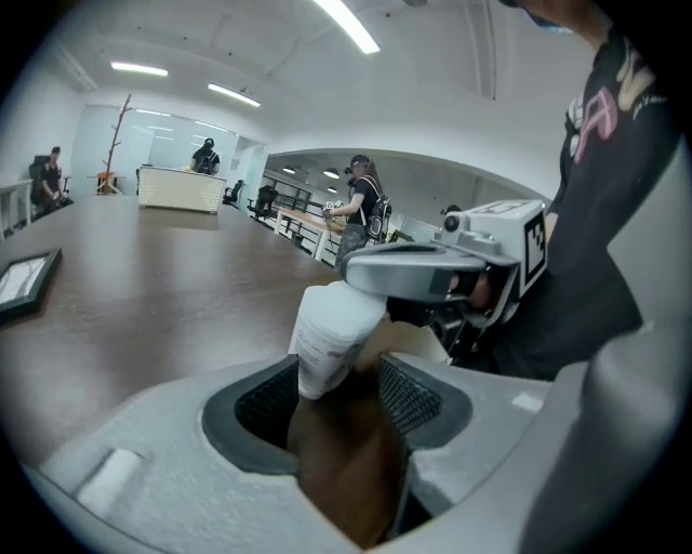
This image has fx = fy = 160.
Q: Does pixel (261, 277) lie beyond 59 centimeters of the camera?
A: No
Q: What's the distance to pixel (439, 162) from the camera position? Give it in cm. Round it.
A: Pixel (439, 162) appears at a camera distance of 188 centimeters.
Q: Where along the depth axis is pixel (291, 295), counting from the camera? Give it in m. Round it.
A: The estimated depth of pixel (291, 295) from the camera is 0.24 meters.
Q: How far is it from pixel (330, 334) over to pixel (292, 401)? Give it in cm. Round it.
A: The Euclidean distance from pixel (330, 334) to pixel (292, 401) measures 7 centimeters.
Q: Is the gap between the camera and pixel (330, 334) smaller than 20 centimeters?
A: Yes
